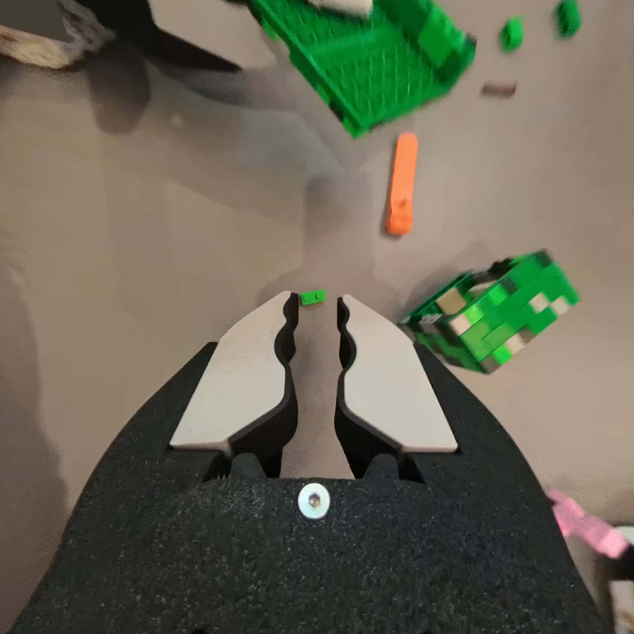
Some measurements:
Between the orange brick separator at x=401, y=185 and the small green two-stud plate at x=313, y=297, how far is it? -> About 4.0 inches
Between the surface at x=524, y=305 and the surface at x=462, y=174, how far is it? -> About 4.8 inches
Between the surface at x=359, y=528 and the surface at x=583, y=61, how far is it? -> About 14.0 inches
Between the surface at x=95, y=586 and the surface at x=30, y=538, how far is it? -> About 8.5 inches
Depth estimate for the orange brick separator at x=401, y=185, please. -> About 7.4 inches
What is the distance between the camera and the small green two-stud plate at x=313, y=297? -> About 7.1 inches
What is the depth value of the surface at x=583, y=61? -> About 8.3 inches
